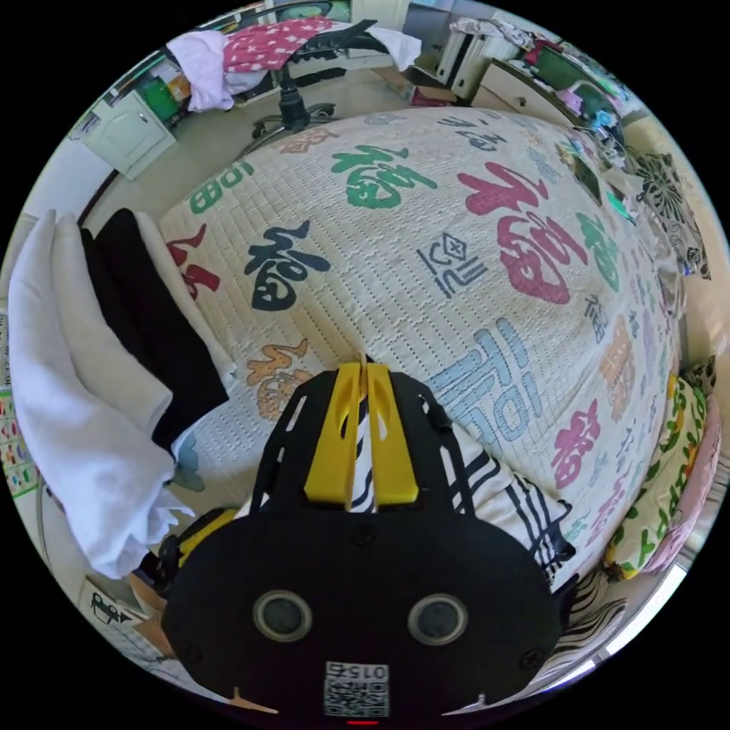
What's the z-distance of the spot at pixel (296, 378) from the camera (centimeters)? No need to be exact. Digits only.
Answer: 15
I'd like the distance from the camera to the spot at pixel (173, 396). (in centimeters) No need to be exact. Digits only.
Answer: 14
From the camera, how far is the spot at pixel (537, 414) (centimeters)? No need to be exact. Digits only.
Answer: 16
Q: distance between the spot at pixel (201, 412) and the spot at pixel (189, 297) (centimeters)? No need to be exact. Digits only.
Answer: 10
How far is the spot at pixel (496, 400) located from the spot at pixel (296, 378) (centimeters)? No need to be exact. Digits only.
Answer: 16
i need the depth for the spot at pixel (508, 416)
(in centimeters) No need to be exact. Digits only.
Answer: 15
